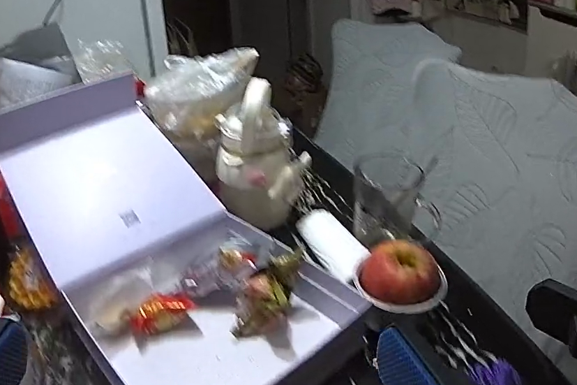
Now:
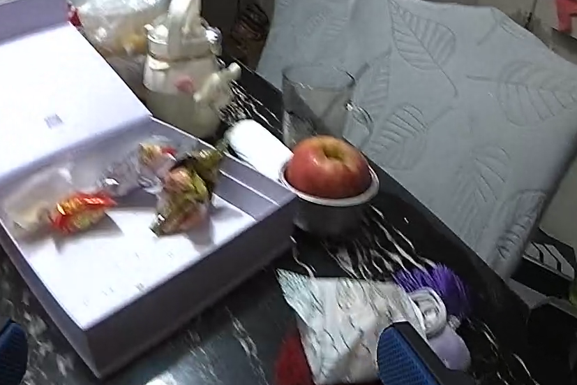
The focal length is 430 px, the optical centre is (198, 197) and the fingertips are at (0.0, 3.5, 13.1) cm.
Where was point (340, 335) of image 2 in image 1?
out of view
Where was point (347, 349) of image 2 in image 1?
out of view
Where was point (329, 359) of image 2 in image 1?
out of view
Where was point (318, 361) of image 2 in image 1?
out of view
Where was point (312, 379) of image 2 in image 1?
out of view
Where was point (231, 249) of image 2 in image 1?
[311, 360]
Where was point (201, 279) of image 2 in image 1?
out of view
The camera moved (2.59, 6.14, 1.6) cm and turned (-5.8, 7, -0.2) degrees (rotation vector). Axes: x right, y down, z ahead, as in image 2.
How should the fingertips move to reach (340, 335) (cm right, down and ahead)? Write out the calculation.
Match in image 1: out of view, so can't triangulate
Depth by eye ≈ 22.7 cm
Right of the camera ≈ 8.1 cm
Down from the camera ≈ 7.9 cm
Offset = (right, down, depth) - fingertips = (8.1, 7.9, 22.7) - (0.0, 3.5, 13.1) = (8.1, 4.4, 9.6) cm
Would closing now pinch that exact spot? no
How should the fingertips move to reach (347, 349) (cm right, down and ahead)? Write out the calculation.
Match in image 1: out of view, so can't triangulate
Depth by eye ≈ 22.2 cm
Right of the camera ≈ 8.4 cm
Down from the camera ≈ 8.5 cm
Offset = (right, down, depth) - fingertips = (8.4, 8.5, 22.2) - (0.0, 3.5, 13.1) = (8.4, 5.0, 9.1) cm
Would closing now pinch that exact spot? no
